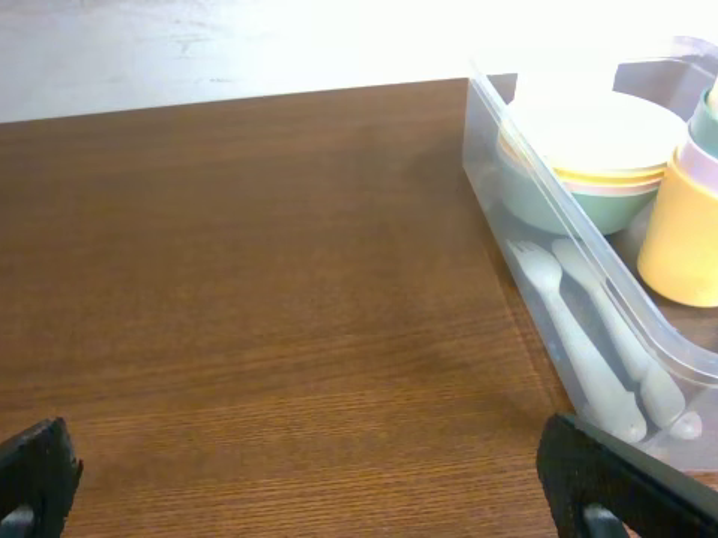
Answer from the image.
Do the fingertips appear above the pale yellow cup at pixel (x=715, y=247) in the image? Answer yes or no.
No
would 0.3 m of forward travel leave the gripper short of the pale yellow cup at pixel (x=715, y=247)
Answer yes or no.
No
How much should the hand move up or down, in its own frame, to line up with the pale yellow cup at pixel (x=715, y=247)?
Down 0.032 m
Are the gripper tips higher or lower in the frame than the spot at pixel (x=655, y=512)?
Higher
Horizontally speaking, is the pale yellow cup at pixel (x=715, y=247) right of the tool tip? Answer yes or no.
Yes
